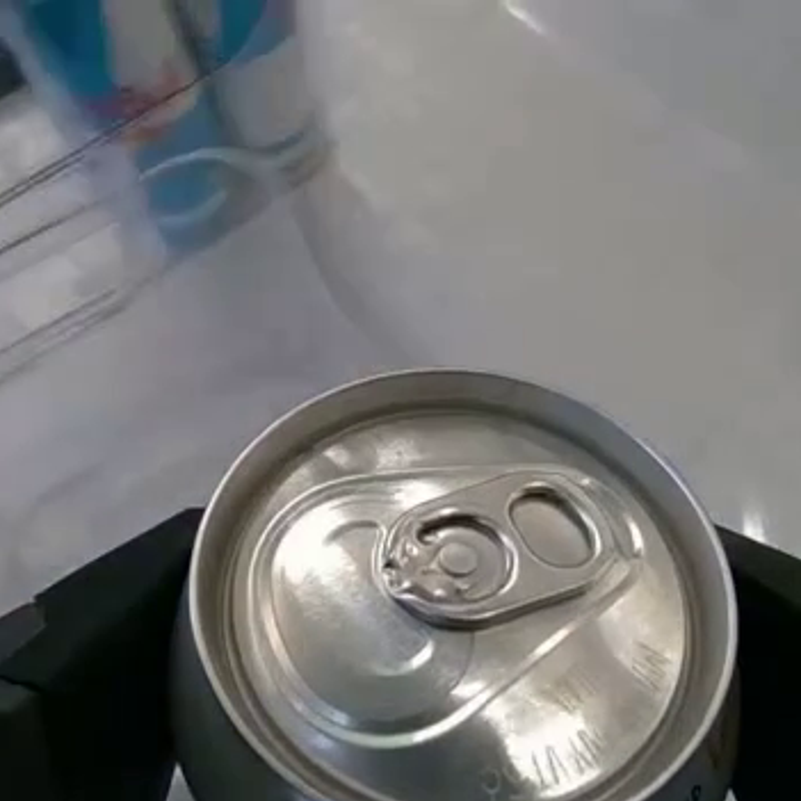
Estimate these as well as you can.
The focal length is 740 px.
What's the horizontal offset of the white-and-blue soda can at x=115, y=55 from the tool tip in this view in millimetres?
Left 106 millimeters.
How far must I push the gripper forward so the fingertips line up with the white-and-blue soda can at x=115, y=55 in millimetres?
195 millimeters.
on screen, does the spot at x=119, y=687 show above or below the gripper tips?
Below.
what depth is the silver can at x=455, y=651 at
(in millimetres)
76 millimeters.
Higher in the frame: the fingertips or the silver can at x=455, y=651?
The fingertips.
